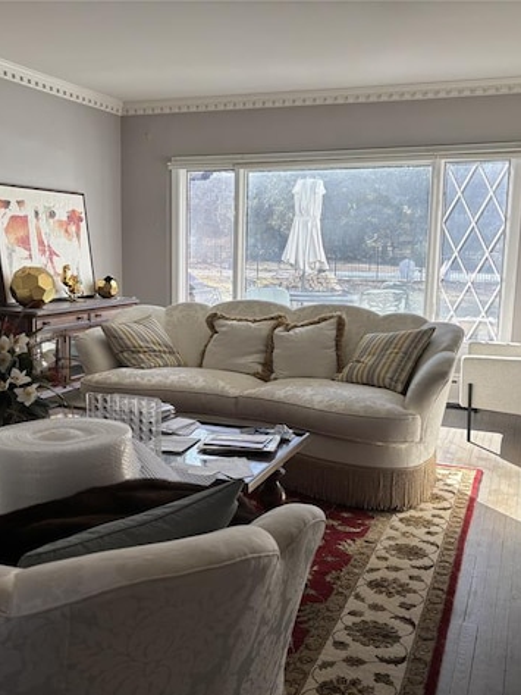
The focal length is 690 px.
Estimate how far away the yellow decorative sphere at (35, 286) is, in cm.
482.0
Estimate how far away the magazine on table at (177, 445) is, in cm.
280.1
